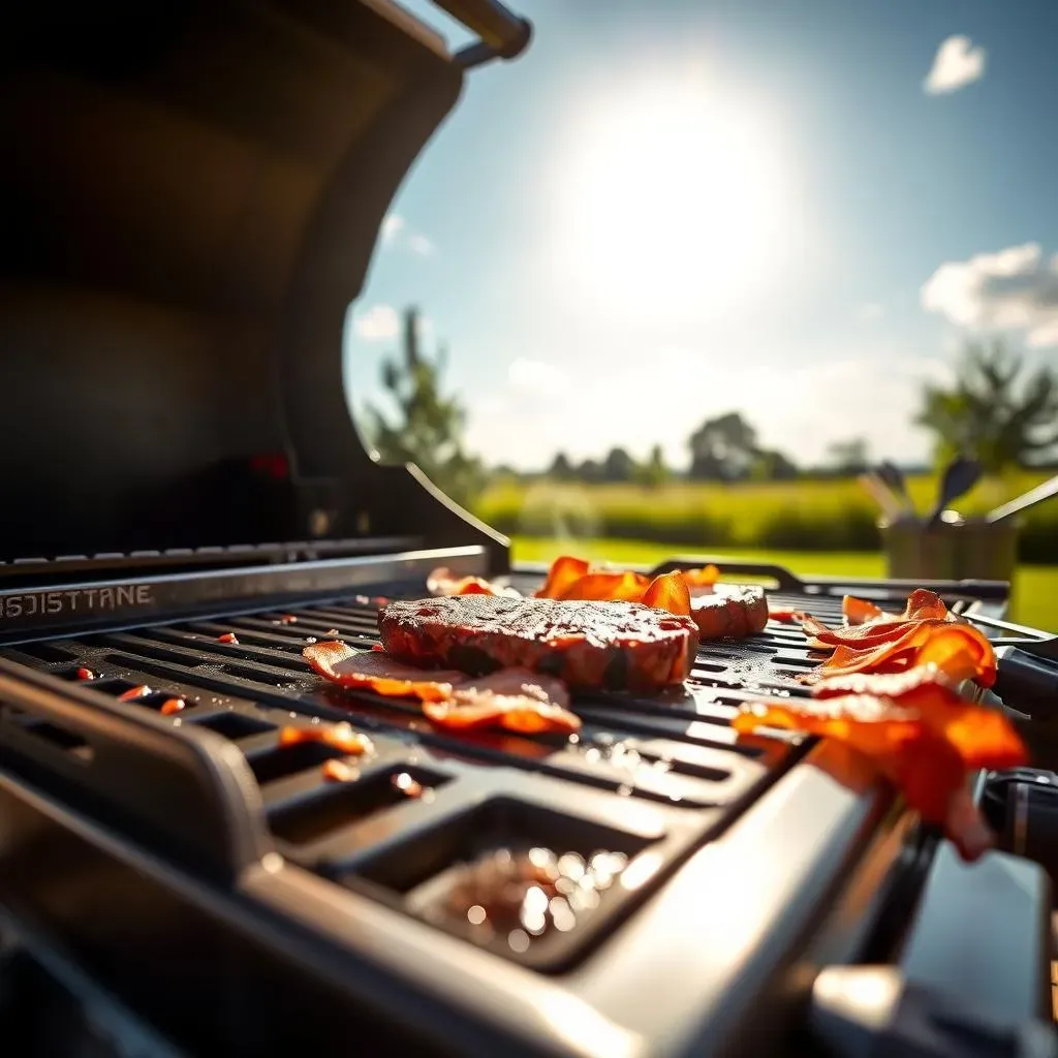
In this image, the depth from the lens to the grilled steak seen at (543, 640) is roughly 577 mm.
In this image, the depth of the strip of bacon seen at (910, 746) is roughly 430 mm.
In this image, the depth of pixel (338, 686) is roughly 566 mm.
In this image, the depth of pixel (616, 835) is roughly 391 mm.
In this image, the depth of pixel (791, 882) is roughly 359 mm.
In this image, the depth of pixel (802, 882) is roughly 361 mm.
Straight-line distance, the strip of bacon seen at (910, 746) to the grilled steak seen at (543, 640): 197 mm.
